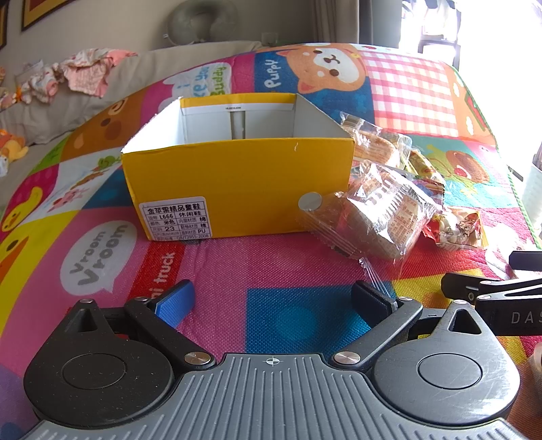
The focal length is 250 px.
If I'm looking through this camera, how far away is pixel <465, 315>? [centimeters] Close to 7.2 centimeters.
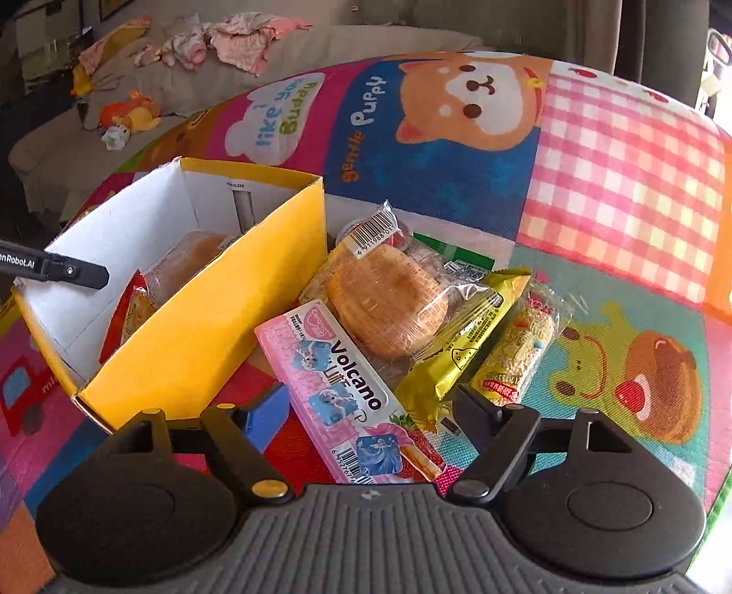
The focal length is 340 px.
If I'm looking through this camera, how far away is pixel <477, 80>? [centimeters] Close to 26.4 centimeters.
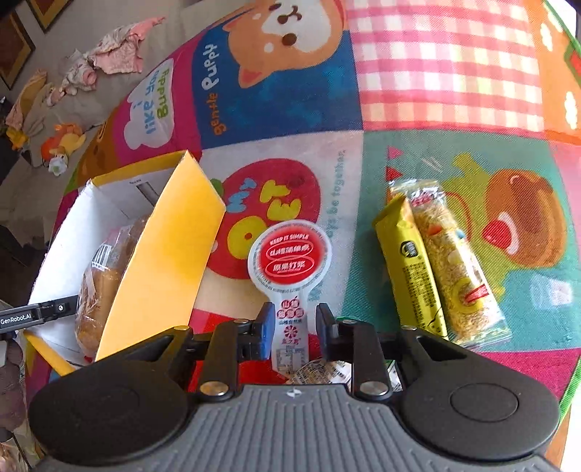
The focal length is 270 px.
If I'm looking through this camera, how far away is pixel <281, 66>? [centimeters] Close to 23.9 centimeters.
